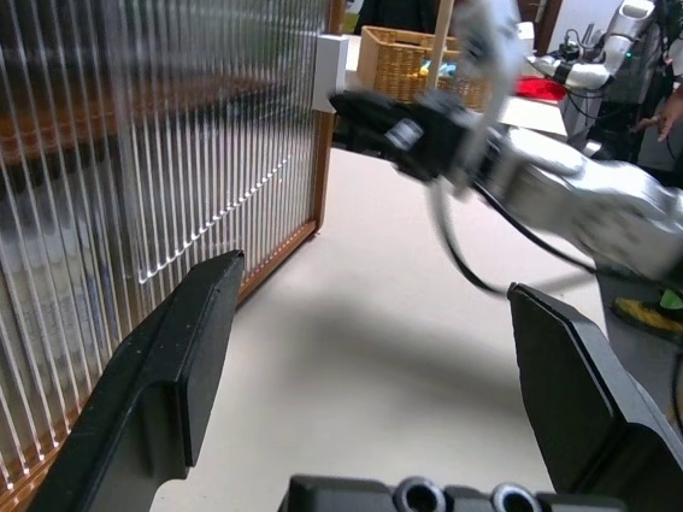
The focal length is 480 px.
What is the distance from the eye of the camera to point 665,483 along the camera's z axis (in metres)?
0.06

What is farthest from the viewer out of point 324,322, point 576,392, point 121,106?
point 324,322

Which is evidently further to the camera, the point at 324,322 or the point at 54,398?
the point at 324,322

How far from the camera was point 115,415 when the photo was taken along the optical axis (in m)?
0.06

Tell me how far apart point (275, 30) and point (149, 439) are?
26.3 centimetres

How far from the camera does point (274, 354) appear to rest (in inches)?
12.74

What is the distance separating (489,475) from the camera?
25.9cm

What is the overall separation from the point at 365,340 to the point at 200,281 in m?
0.27

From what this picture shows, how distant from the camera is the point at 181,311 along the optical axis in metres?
0.08

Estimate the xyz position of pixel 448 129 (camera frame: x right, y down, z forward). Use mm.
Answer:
(68, -81, 300)

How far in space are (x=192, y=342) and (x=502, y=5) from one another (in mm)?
260

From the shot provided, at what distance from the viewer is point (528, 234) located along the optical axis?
34.1 cm

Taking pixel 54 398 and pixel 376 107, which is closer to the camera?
pixel 54 398

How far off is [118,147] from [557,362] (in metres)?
0.18

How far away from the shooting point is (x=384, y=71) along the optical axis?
939 mm

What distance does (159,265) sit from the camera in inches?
9.47

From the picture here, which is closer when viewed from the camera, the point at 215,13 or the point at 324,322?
the point at 215,13

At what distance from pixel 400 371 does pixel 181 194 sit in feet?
0.60

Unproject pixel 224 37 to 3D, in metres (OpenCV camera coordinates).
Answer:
(-0.059, -0.110, 0.236)

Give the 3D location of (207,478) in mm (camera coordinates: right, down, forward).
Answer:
(-67, 111, 239)

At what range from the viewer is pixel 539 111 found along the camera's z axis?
3.425 feet

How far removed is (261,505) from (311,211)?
10.15 inches

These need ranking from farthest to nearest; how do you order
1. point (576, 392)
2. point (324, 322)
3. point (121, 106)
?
point (324, 322) → point (121, 106) → point (576, 392)
